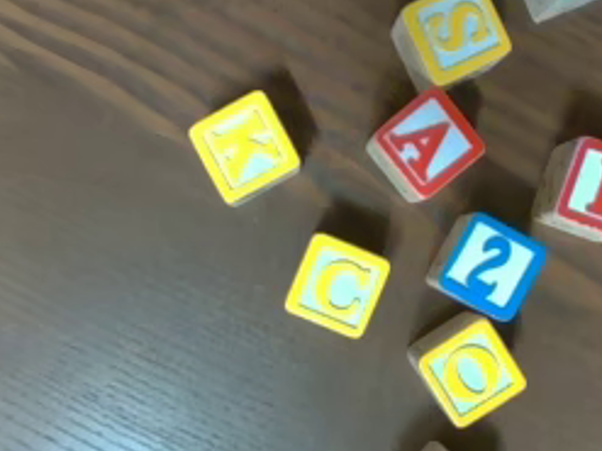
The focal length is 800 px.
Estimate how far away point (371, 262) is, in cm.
27.7
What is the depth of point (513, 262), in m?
0.277
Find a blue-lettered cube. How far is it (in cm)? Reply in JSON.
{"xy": [486, 266], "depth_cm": 27.7}
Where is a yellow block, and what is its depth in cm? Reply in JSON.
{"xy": [242, 145], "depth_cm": 27.5}
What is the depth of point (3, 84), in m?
0.305
